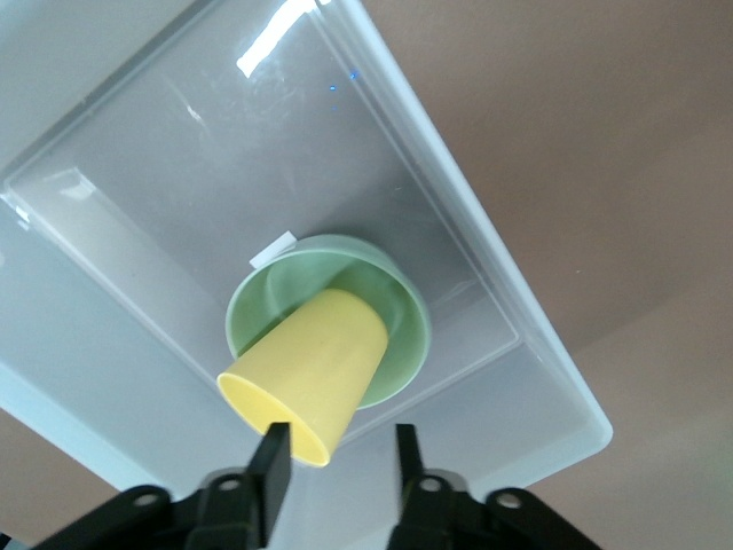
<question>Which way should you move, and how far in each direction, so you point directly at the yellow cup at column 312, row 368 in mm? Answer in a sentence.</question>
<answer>Aligning the claw with the yellow cup at column 312, row 368 in the gripper frame takes 21 mm left and 8 mm up.</answer>
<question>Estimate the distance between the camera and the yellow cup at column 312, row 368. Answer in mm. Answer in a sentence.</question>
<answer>From where the picture was taken, the yellow cup at column 312, row 368 is about 238 mm away.</answer>
